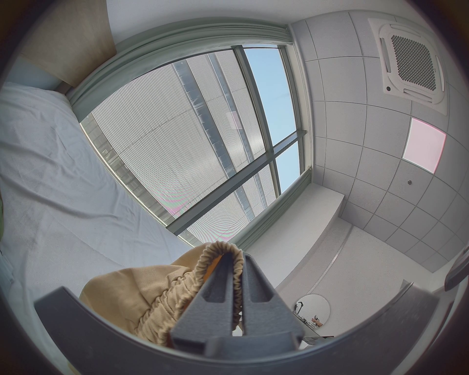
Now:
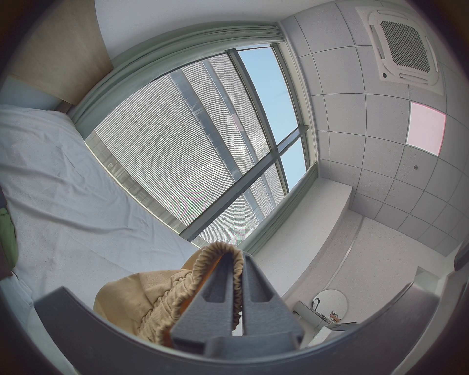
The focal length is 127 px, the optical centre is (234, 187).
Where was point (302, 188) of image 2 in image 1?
[294, 191]
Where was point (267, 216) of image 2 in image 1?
[257, 216]
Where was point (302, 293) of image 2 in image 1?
[284, 296]
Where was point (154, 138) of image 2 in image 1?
[151, 127]
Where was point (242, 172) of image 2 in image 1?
[236, 170]
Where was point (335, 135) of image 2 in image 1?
[332, 143]
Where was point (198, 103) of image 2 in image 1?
[200, 97]
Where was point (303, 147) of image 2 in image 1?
[299, 151]
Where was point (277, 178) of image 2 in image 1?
[270, 179]
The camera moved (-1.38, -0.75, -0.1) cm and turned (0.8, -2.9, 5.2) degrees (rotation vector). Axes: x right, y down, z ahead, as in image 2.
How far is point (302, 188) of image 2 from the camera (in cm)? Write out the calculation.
In image 1: (294, 191)
Lens distortion: too large to triangulate
Depth ≈ 220.2 cm
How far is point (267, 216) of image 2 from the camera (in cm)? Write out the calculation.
In image 1: (257, 216)
Lens distortion: small
With the camera's turn undone = (257, 216) rotated by (-0.8, 2.9, -5.2) degrees = (266, 216)
Shift in x = 266 - 267 = -1 px, too small to triangulate
Depth ≈ 191.0 cm
